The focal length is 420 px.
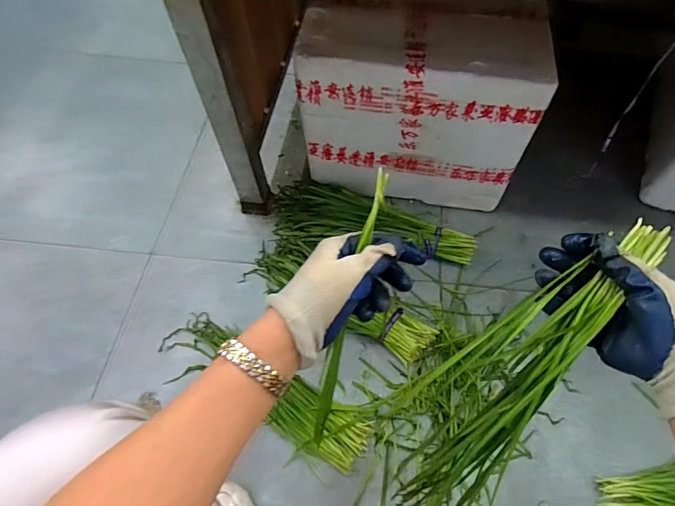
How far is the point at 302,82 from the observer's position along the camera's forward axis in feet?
2.380

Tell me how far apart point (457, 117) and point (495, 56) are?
0.508 ft

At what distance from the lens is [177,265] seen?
907 millimetres

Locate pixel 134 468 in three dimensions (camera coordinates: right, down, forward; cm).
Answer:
(-12.6, 13.5, 27.9)

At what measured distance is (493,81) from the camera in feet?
2.174

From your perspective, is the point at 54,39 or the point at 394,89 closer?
the point at 394,89

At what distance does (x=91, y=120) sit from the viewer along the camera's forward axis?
43.88 inches

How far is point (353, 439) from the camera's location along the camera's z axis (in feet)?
2.334

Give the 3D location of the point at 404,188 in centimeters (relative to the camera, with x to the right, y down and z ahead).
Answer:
(15.6, -14.8, 95.9)

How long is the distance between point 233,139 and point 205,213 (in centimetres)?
25.8

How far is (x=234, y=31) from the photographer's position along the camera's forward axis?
0.748 meters

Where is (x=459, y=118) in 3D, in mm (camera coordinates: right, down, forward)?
(217, -237, 726)

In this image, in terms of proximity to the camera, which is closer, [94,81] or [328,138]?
[328,138]

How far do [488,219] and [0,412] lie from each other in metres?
0.981

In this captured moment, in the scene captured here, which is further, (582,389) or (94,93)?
(94,93)

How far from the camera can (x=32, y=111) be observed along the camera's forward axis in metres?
1.124

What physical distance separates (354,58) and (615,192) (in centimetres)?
72.7

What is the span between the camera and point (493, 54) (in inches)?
29.75

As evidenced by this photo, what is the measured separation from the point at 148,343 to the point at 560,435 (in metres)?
0.761

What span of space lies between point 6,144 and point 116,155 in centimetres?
23.3

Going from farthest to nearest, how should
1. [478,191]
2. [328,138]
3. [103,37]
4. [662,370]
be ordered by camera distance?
[103,37]
[478,191]
[328,138]
[662,370]

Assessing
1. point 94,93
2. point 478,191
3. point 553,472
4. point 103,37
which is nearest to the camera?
point 553,472

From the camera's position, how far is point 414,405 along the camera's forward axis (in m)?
0.741
